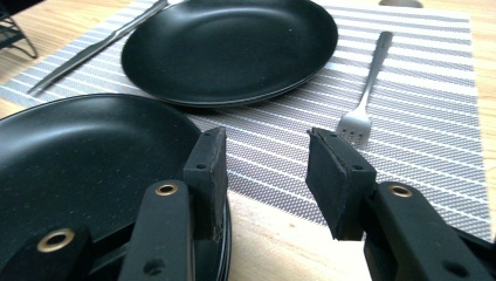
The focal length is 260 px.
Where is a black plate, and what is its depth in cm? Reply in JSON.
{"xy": [221, 53], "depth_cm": 26.5}
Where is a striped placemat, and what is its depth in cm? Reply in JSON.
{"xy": [422, 152], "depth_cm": 17.6}
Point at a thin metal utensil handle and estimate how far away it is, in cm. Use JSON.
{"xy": [385, 40], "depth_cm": 26.1}
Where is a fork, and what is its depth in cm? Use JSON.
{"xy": [353, 128], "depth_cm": 19.5}
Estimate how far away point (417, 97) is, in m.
0.210
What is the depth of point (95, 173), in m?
0.168
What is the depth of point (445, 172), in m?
0.165
